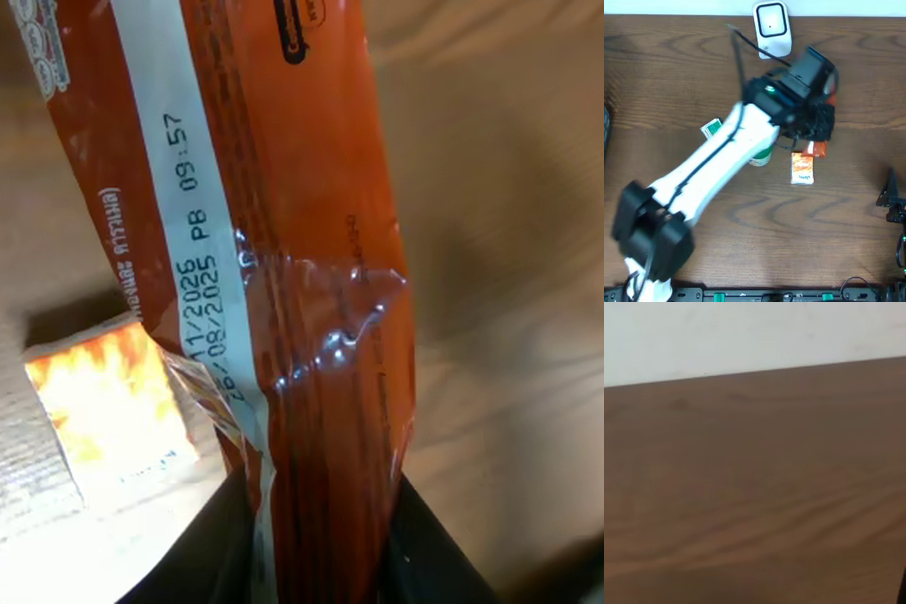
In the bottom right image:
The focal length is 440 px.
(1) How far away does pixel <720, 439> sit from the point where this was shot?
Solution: That's 461 mm.
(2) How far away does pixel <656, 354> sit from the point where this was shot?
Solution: That's 568 mm.
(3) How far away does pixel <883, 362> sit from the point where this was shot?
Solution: That's 643 mm.
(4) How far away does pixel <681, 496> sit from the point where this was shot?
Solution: That's 378 mm.
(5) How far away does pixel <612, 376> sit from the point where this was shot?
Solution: That's 566 mm.
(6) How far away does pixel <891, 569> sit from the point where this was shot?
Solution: That's 325 mm.
